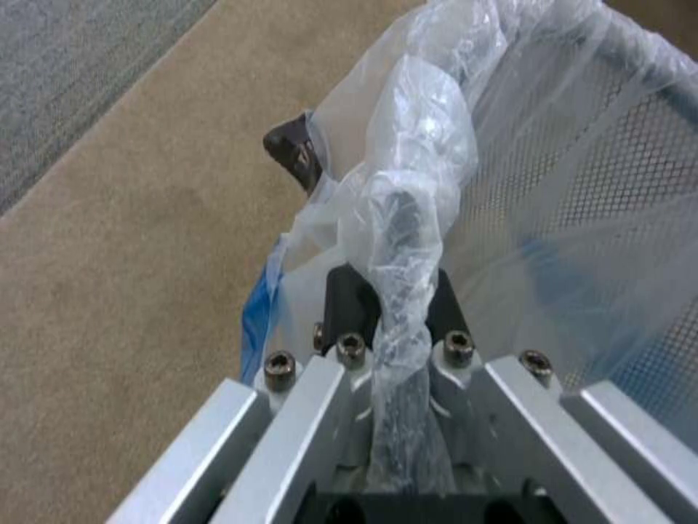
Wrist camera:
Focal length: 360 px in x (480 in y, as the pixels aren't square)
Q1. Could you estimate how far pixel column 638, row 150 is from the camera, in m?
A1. Approximately 0.181 m

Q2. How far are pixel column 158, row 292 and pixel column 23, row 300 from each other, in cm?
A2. Approximately 14.5 cm

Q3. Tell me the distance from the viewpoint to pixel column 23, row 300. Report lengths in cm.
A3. Approximately 41.0 cm

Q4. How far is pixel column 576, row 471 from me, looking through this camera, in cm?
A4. Approximately 6.2 cm

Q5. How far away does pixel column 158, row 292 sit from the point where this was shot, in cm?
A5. Approximately 44.3 cm

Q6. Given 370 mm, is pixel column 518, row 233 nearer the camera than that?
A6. Yes

